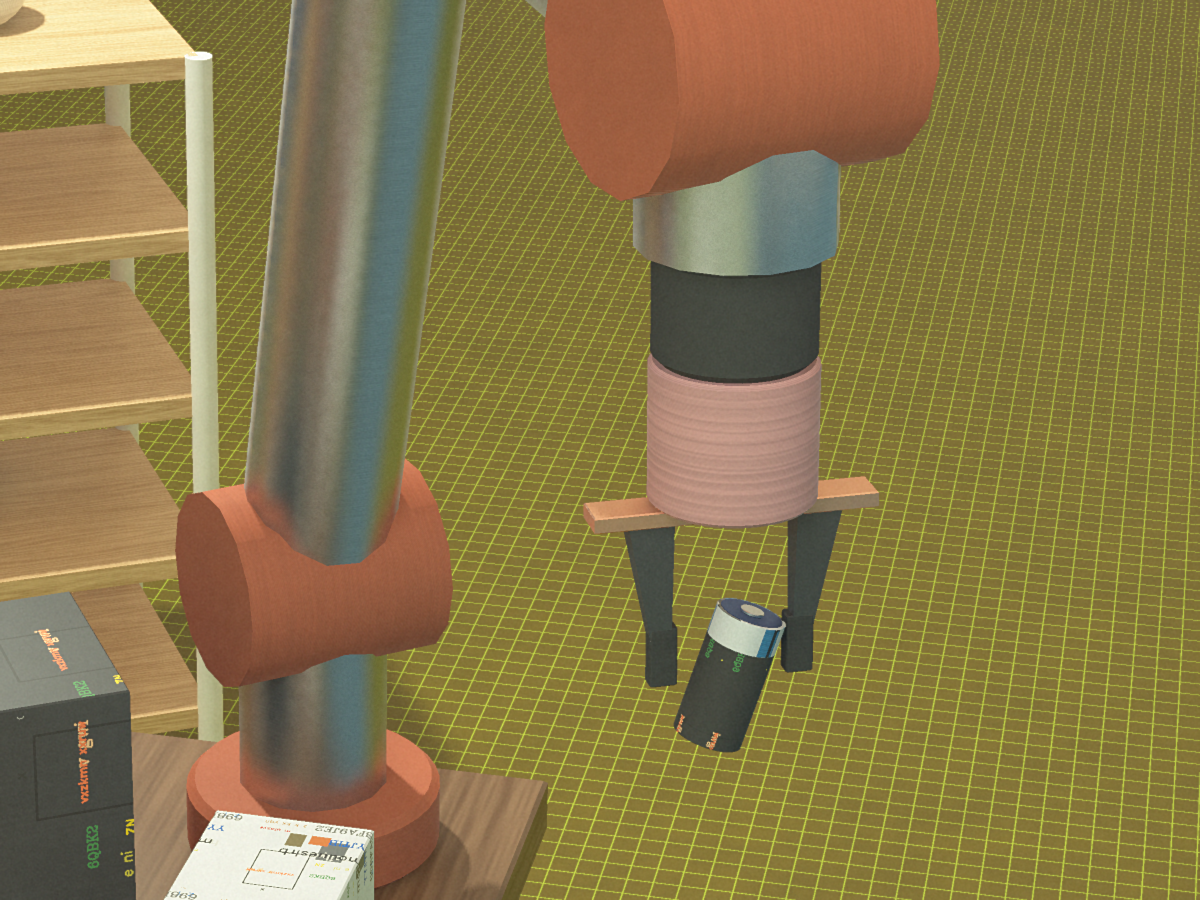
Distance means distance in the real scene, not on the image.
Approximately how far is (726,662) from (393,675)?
2031 mm

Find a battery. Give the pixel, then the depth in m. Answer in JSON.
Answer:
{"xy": [729, 675], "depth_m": 1.193}

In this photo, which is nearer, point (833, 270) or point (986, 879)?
point (986, 879)

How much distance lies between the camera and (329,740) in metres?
1.550

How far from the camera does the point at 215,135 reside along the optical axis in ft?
15.204

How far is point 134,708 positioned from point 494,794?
3.917 ft

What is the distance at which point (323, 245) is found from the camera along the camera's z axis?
4.617ft

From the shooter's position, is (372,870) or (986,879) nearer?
(372,870)

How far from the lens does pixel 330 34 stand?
1.352m

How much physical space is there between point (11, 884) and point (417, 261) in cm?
31.9

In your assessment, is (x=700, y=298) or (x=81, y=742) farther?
(x=81, y=742)

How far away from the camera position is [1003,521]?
11.695 ft

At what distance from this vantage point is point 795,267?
1120mm

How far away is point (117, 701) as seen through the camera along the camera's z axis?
1418mm

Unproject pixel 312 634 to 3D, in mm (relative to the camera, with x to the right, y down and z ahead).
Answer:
(-130, 83, 1511)

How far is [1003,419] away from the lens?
3.815 metres

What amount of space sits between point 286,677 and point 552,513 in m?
2.013

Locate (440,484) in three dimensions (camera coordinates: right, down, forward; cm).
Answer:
(-17.2, 3.7, 360.5)
